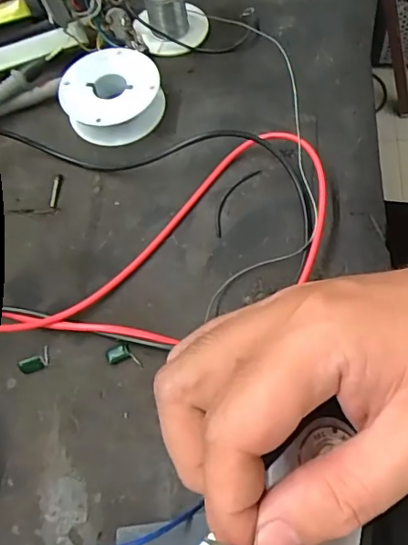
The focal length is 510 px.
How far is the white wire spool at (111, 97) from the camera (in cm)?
32.2
